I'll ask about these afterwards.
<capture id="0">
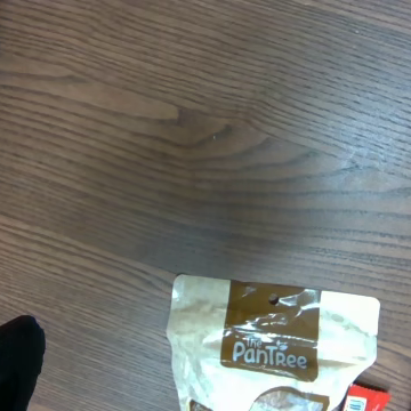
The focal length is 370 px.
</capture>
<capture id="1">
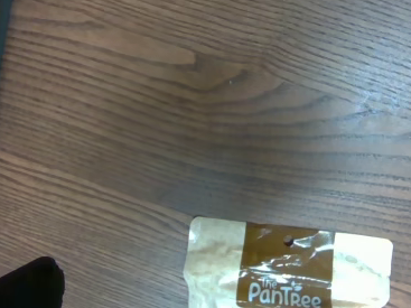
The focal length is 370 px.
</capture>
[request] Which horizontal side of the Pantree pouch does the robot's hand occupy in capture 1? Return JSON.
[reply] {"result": "left"}
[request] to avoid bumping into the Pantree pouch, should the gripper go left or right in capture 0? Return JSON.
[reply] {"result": "left"}
